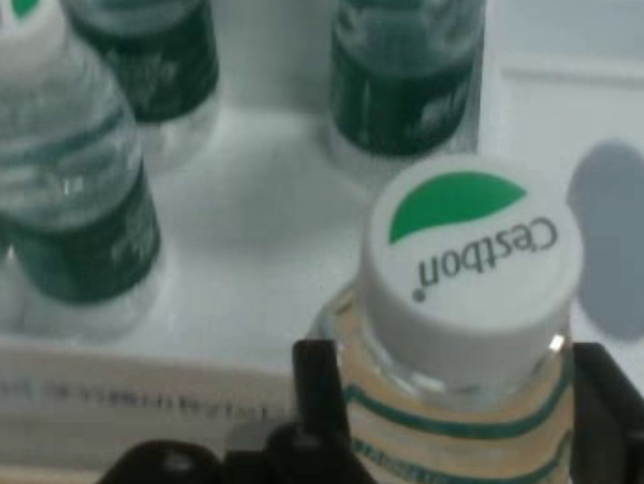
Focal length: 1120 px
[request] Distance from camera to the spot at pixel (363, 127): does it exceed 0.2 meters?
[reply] Yes.
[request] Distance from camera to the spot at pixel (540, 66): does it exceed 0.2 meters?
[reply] Yes.
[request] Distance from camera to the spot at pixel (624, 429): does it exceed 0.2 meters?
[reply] No.
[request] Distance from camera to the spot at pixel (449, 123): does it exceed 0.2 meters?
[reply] Yes.
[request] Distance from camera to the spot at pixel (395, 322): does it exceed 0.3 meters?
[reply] No.
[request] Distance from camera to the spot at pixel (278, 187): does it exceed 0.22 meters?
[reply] Yes.
